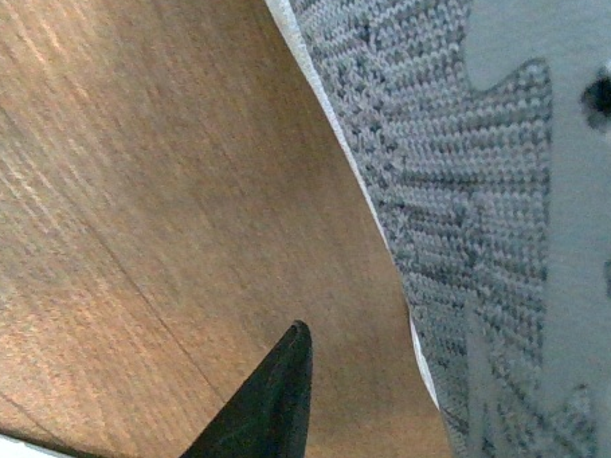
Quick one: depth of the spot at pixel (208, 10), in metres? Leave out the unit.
0.112

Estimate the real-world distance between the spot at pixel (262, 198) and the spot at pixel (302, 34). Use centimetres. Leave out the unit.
5.8

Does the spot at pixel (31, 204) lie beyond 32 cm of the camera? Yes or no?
no

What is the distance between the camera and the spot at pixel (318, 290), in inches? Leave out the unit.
6.1

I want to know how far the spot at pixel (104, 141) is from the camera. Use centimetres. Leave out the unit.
12.7

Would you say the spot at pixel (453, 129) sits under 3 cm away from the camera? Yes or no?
no

